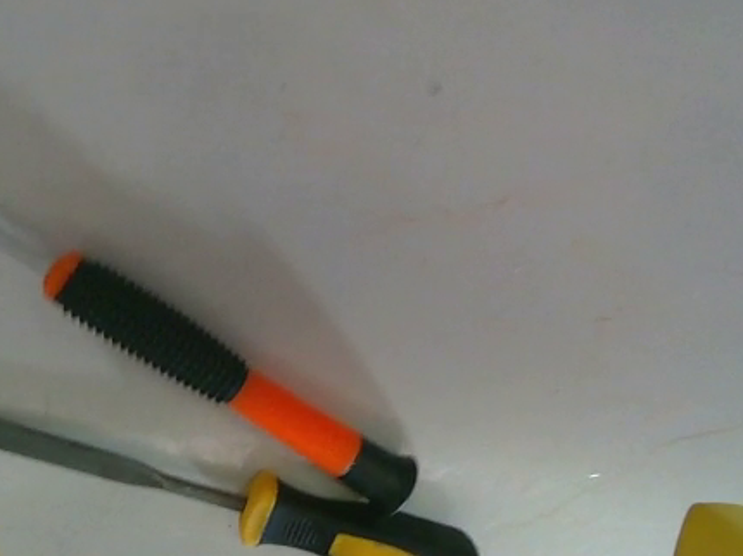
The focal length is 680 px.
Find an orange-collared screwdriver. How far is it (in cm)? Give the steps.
Pixel: (132, 316)
Edge pixels: (92, 328), (125, 277)
Size in the image = sqrt((125 - 92)**2 + (328 - 277)**2) = 61 px
Actual size ~ 1.3 cm
Depth = focal length * actual size / size in the image = 680 * 1.3 / 61 = 14.5 cm
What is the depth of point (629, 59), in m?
0.15
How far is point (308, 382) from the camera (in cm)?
16.2
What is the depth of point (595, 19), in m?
0.15
